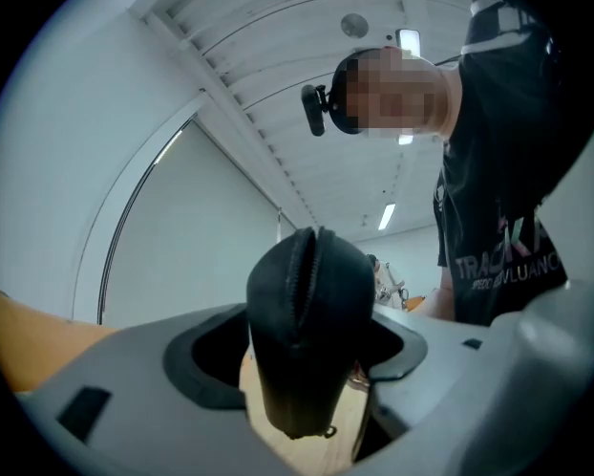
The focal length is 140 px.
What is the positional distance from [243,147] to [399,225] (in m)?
4.383

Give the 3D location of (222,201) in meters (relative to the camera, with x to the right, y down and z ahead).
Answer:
(-0.668, -0.330, 1.196)

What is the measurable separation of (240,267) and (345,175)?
2.028 metres

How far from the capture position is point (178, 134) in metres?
0.758

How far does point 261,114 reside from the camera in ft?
4.061

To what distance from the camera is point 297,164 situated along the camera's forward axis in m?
1.941

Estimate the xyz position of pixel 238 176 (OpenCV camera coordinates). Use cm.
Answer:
(-64.9, -67.8, 145.2)

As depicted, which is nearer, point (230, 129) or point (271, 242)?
point (230, 129)

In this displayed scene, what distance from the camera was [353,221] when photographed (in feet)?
11.443

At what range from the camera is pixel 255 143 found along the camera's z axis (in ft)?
4.500

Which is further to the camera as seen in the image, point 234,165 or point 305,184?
point 305,184

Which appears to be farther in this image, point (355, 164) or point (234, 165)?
point (355, 164)

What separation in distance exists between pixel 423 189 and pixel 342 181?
192.4 centimetres

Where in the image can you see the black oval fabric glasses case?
[307, 325]

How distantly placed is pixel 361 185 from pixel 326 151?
1.009 metres

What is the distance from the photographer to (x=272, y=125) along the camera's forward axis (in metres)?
1.379

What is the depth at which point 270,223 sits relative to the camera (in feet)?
6.576

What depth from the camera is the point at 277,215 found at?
2.267 meters
